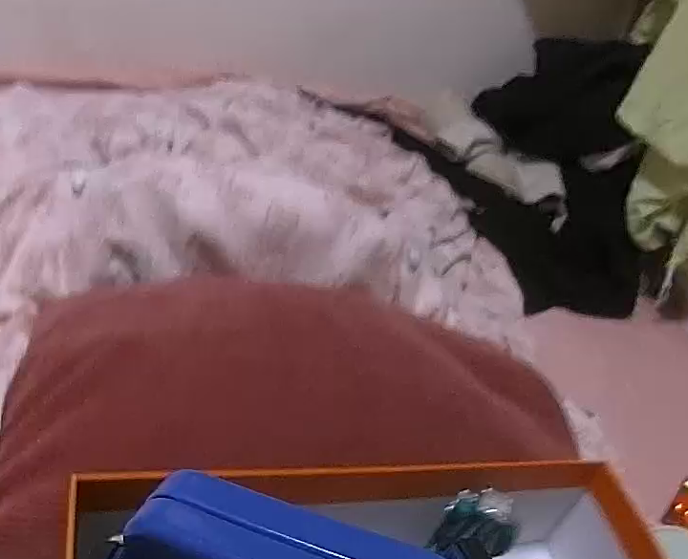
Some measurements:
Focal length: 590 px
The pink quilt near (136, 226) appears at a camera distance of 448mm.
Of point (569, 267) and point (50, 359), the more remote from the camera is point (569, 267).
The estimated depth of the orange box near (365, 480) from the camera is 211mm.
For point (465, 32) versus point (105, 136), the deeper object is point (465, 32).
